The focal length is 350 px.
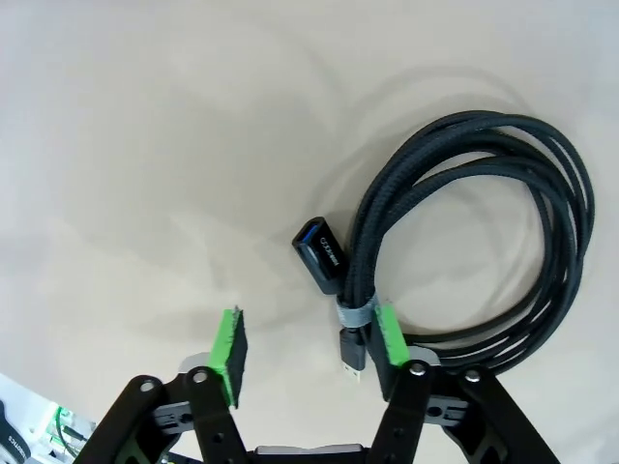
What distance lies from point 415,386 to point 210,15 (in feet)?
0.497

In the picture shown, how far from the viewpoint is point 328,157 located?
140 millimetres

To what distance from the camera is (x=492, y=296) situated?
16.8 centimetres

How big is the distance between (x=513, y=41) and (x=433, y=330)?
14.9 centimetres

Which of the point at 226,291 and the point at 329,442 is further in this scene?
the point at 329,442

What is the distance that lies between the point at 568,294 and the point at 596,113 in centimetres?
9.6

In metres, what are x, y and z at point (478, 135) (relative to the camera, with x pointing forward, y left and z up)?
(0.126, -0.069, 0.041)

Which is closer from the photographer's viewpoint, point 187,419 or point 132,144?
point 187,419

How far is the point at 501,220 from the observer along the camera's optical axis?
15.0 centimetres

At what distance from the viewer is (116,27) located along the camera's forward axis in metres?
0.115

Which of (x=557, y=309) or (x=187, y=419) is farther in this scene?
(x=557, y=309)

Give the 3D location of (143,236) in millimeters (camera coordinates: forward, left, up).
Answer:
(154, 78, 1)

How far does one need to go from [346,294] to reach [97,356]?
0.542 feet

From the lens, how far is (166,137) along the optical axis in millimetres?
136

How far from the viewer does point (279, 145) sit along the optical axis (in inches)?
5.43

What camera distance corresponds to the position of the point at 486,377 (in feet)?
0.316

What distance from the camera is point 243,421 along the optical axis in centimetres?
20.9

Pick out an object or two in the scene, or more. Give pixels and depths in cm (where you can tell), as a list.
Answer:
- plug [319, 253]: 14.0 cm
- cable [503, 174]
